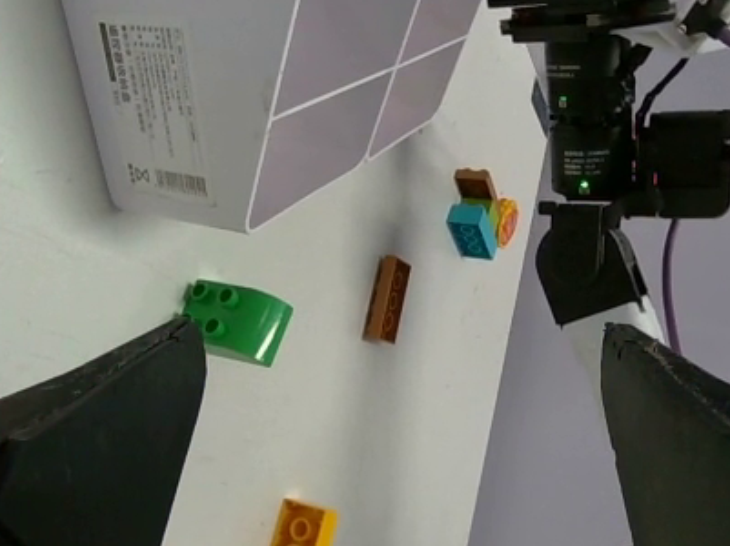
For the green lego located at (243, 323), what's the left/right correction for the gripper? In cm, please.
Left by 8.1 cm.

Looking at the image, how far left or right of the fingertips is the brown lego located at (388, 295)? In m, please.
Left by 0.024 m.

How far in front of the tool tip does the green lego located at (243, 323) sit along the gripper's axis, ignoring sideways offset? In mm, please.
108 mm.

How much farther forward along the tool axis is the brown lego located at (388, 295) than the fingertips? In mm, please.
236 mm.

